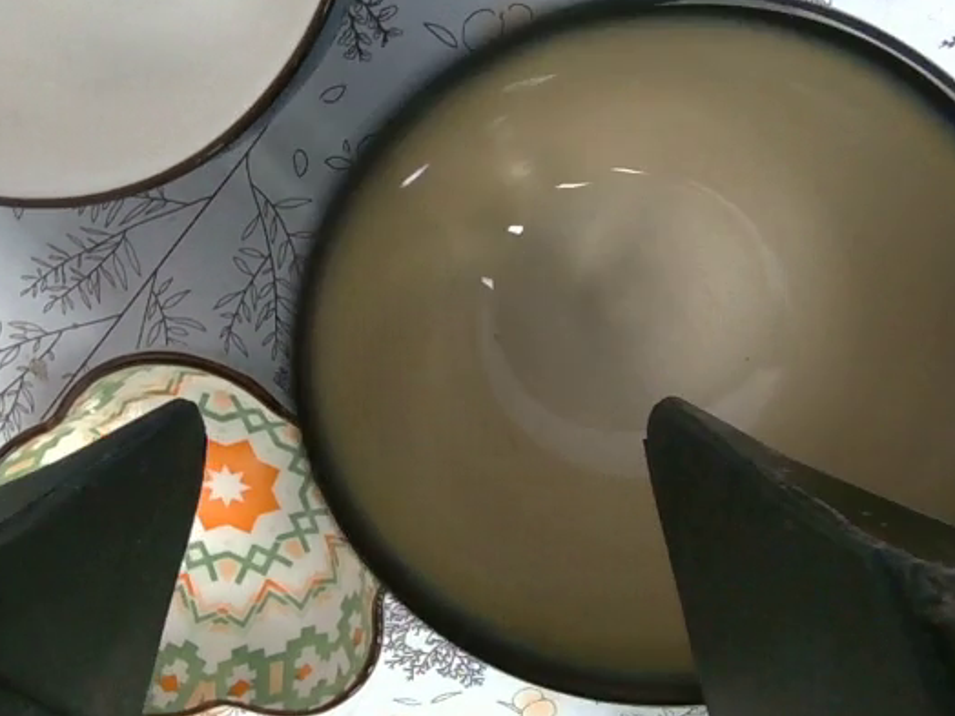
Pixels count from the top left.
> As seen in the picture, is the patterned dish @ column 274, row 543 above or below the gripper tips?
In the picture, the patterned dish @ column 274, row 543 is below the gripper tips.
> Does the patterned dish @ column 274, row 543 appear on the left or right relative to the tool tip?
Should be left.
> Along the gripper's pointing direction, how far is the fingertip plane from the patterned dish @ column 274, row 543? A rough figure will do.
Around 9 millimeters to go.
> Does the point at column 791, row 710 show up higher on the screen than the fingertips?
No.
